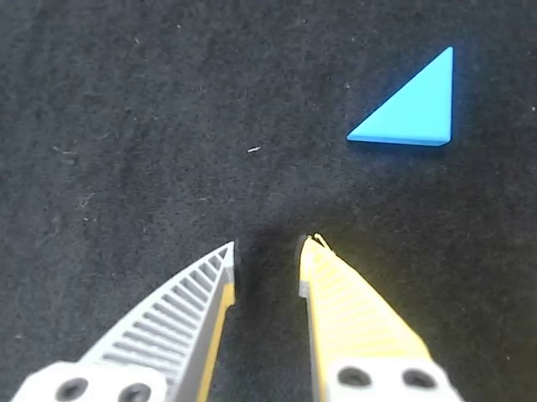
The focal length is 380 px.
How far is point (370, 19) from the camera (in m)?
0.137
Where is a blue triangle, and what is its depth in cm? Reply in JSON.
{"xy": [411, 104], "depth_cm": 12.9}
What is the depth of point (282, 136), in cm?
13.6
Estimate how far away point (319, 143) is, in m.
0.136
